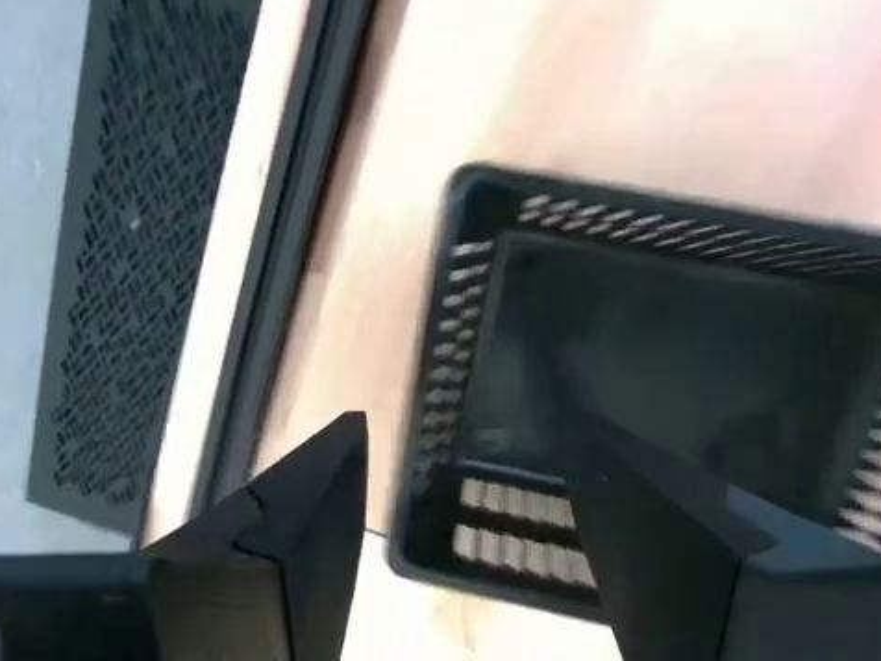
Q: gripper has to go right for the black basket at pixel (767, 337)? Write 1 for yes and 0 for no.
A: 1
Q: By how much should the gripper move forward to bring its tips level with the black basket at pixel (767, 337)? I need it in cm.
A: 8.7 cm
